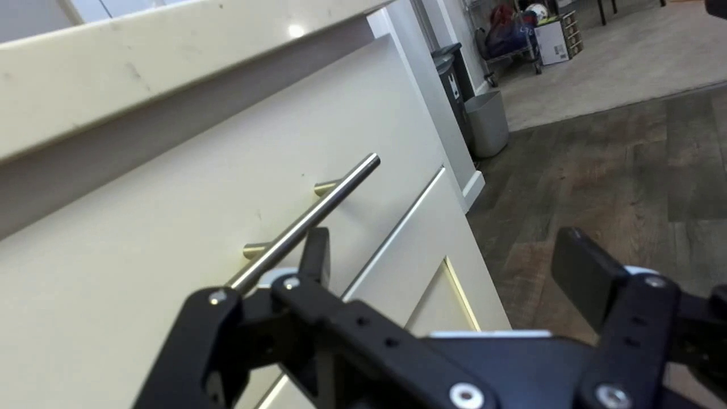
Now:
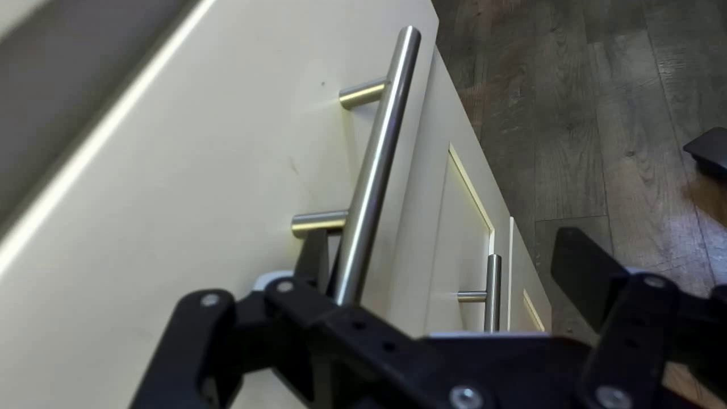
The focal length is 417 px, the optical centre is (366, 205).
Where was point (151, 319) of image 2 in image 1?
[150, 270]
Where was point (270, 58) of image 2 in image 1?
[285, 154]
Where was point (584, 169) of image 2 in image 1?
hidden
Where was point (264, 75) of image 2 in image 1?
[277, 162]
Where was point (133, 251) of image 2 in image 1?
[156, 229]
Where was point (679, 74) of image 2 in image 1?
out of view
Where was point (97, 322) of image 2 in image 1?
[122, 257]
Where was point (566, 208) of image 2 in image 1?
hidden
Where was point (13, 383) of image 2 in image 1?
[72, 265]
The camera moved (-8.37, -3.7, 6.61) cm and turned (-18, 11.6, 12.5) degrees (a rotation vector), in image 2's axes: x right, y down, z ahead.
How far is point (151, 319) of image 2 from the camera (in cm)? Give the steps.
Match in image 1: (150, 270)
Lens distortion: small
Without the rotation = (150, 270) rotated by (18, -11.6, -12.5) degrees = (42, 199)
Disparity in y = 199 - 319 = -120 px
Pixels from centre = 199 - 205 = -6 px
Depth = (focal length × move down - pixels from centre × move ahead) / disparity = (417 × (-3.7) - (-6) × 6.61) / (-120) = (-1542.9 - (-39.66)) / (-120) = -1503.24 / (-120) = 12.5 cm
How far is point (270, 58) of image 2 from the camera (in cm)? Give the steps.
Match in image 1: (285, 154)
Lens distortion: small
Without the rotation = (285, 154) rotated by (18, -11.6, -12.5) degrees = (154, 36)
Disparity in x = 154 - 270 = -116 px
Pixels from centre = 154 - 366 = -212 px
Depth = (focal length × move right - pixels from centre × move ahead) / disparity = (417 × (-8.37) - (-212) × 6.61) / (-116) = (-3490.29 - (-1401.32)) / (-116) = -2088.97 / (-116) = 18.0 cm
